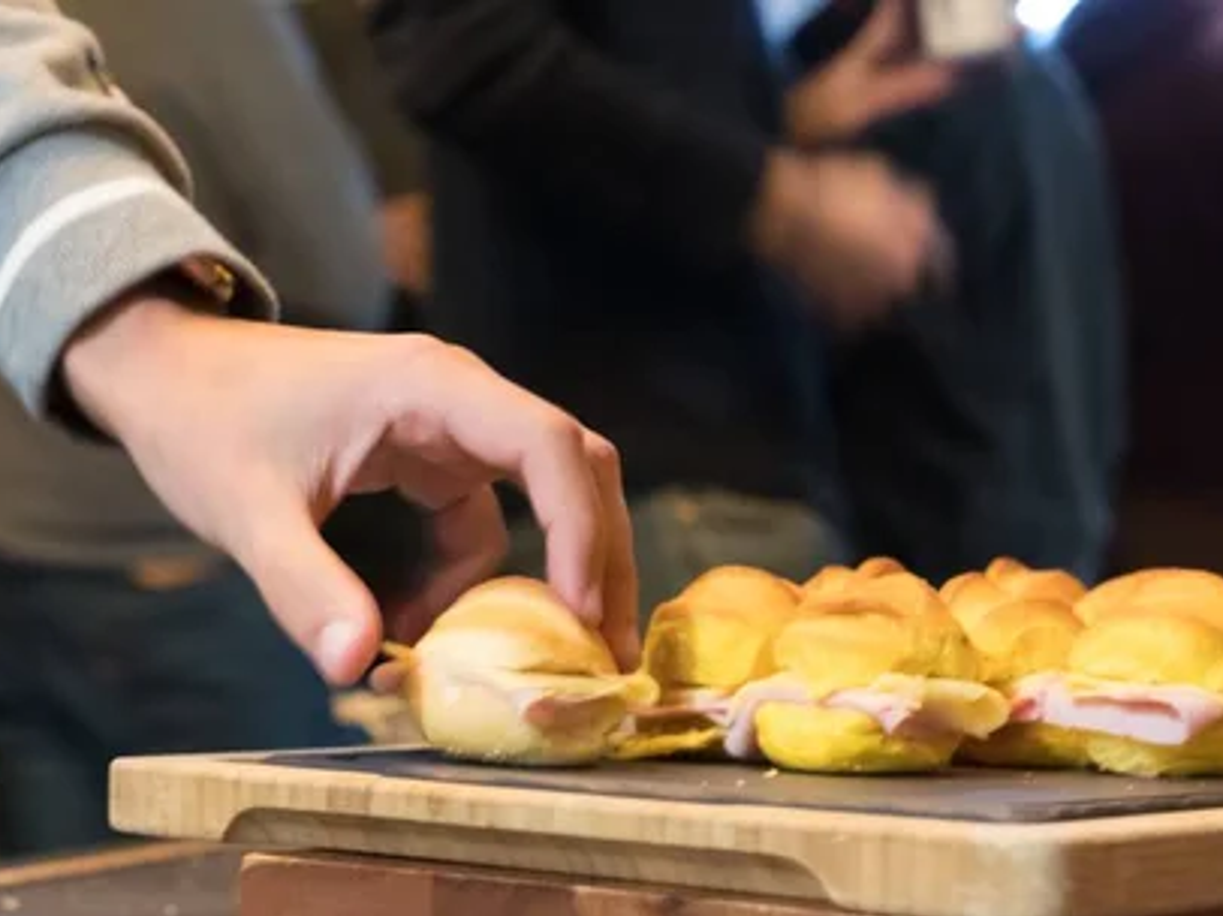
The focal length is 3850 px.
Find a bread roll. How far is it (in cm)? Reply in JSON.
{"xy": [866, 685], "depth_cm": 106.3}
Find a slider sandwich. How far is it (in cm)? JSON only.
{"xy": [1170, 679], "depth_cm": 106.2}
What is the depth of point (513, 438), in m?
1.118
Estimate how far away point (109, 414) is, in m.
1.168
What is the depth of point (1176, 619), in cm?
107.2
